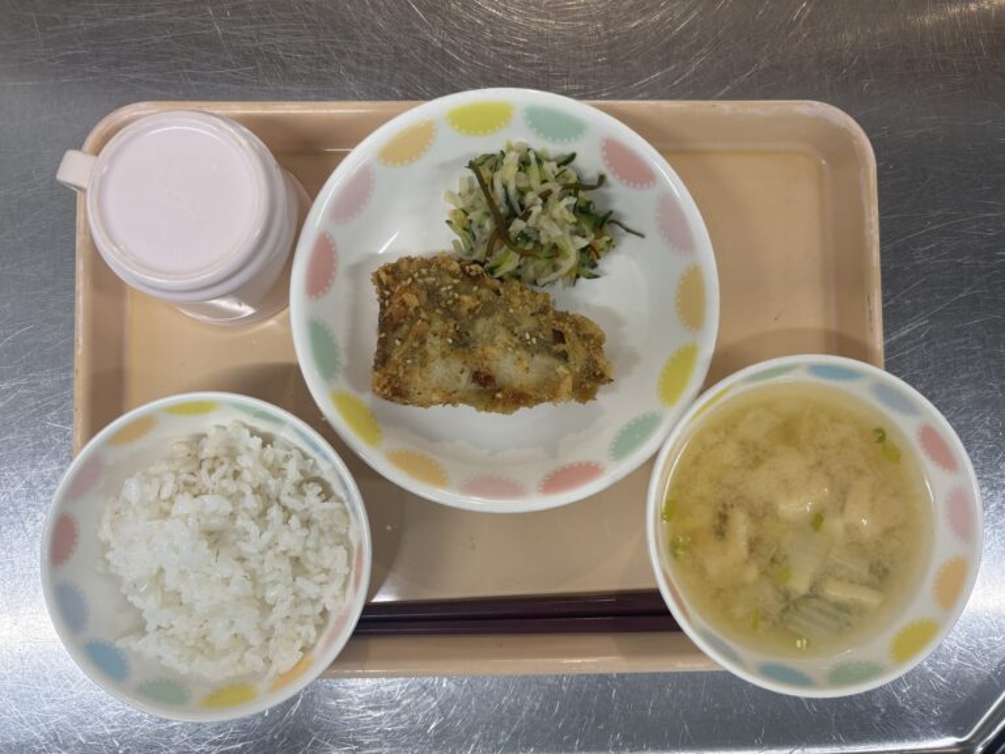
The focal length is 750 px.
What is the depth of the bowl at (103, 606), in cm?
32.3
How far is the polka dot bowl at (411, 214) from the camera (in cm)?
33.9
